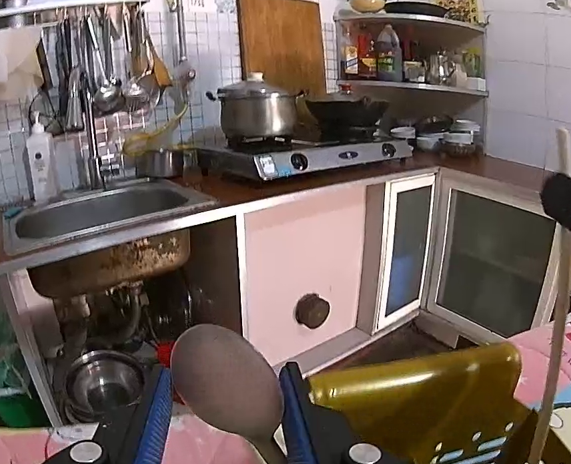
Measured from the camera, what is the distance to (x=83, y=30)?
3.562 feet

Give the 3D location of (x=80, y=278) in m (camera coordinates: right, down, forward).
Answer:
(-0.475, 0.103, 0.872)

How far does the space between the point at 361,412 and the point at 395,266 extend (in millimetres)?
1444

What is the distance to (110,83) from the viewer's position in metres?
1.165

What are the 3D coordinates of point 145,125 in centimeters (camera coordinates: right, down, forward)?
(-46.9, -37.5, 132.6)

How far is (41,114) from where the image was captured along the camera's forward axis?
1.101 m

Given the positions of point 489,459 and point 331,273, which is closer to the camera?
point 489,459

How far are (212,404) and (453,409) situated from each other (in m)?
0.117

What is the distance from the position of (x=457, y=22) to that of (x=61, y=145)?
1.745m

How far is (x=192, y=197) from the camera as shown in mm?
1055

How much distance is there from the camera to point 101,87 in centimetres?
113.9

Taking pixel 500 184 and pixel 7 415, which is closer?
pixel 7 415

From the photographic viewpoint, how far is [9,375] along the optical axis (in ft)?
2.850

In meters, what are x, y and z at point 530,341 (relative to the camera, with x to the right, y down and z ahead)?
(0.302, 0.121, 0.424)

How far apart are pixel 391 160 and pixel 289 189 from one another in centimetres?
57.7

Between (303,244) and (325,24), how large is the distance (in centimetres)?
114.0

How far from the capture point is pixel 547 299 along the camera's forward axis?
1.245 metres

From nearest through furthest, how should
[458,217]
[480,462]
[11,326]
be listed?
1. [480,462]
2. [11,326]
3. [458,217]

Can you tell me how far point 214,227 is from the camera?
42.91 inches

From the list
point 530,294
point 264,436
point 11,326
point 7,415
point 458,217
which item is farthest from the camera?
point 458,217

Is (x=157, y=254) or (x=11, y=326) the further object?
(x=11, y=326)

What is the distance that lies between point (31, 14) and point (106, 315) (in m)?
1.030

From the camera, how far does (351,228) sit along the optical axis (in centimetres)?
139.6
